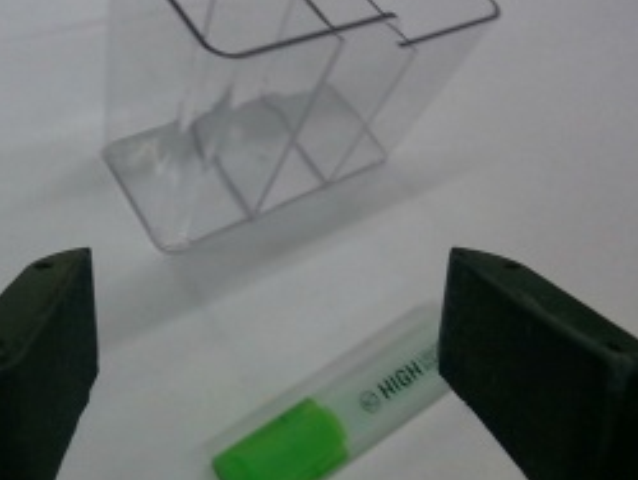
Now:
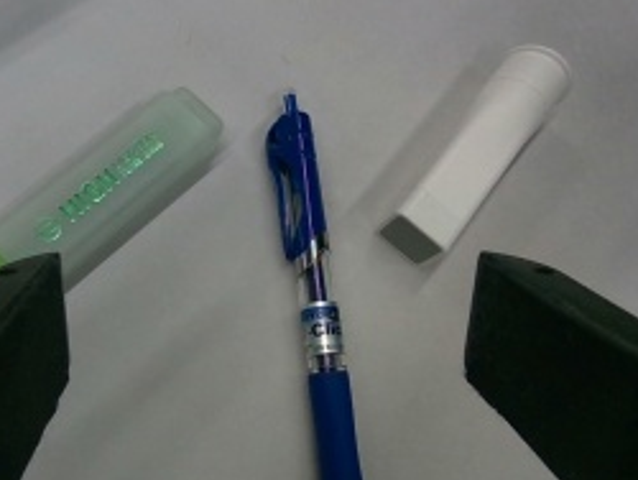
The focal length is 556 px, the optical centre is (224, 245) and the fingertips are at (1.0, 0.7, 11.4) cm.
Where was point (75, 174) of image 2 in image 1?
[390, 359]
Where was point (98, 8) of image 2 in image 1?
[390, 221]
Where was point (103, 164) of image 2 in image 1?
[411, 356]
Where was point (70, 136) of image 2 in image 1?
[368, 320]
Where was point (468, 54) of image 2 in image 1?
out of view
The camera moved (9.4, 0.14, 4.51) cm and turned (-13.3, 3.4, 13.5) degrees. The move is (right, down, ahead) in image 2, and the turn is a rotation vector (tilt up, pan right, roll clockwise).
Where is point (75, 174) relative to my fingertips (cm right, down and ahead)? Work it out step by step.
Match in image 1: (390, 359)
Lens distortion: small
With the camera's turn undone = (390, 359) rotated by (13.3, -3.4, -13.5) degrees = (359, 192)
Disparity in x = 359 − 75 = 284 px
Pixels from centre = 359 − 224 = 135 px
Depth = (focal length × move right − pixels from centre × move ahead) ÷ disparity = (556 × 9.4 − 135 × 4.51) ÷ 284 = (5226.4 − 608.85) ÷ 284 = 4617.55 ÷ 284 = 16.3 cm
Right of the camera = (x − centre x) × depth ÷ focal length = (75 − 224) × 16.3 ÷ 556 = -4.4 cm
Down from the camera = (y − centre y) × depth ÷ focal length = (174 − 245) × 16.3 ÷ 556 = -2.1 cm
From the fingertips = (right, down, depth) − fingertips = (-4.4, -2.1, 16.3) − (1.0, 0.7, 11.4) = (-5.4, -2.8, 4.9) cm
Between the fingers? no
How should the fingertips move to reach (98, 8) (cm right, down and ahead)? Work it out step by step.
Match in image 1: (390, 221)
Lens distortion: small
With the camera's turn undone = (390, 221) rotated by (13.3, -3.4, -13.5) degrees = (336, 54)
Disparity in x = 336 − 98 = 238 px
Pixels from centre = 336 − 224 = 112 px
Depth = (focal length × move right − pixels from centre × move ahead) ÷ disparity = (556 × 9.4 − 112 × 4.51) ÷ 238 = (5226.4 − 505.12) ÷ 238 = 4721.28 ÷ 238 = 19.8 cm
Right of the camera = (x − centre x) × depth ÷ focal length = (98 − 224) × 19.8 ÷ 556 = -4.5 cm
Down from the camera = (y − centre y) × depth ÷ focal length = (8 − 245) × 19.8 ÷ 556 = -8.4 cm
From the fingertips = (right, down, depth) − fingertips = (-4.5, -8.4, 19.8) − (1.0, 0.7, 11.4) = (-5.5, -9.1, 8.4) cm
Between the fingers? no
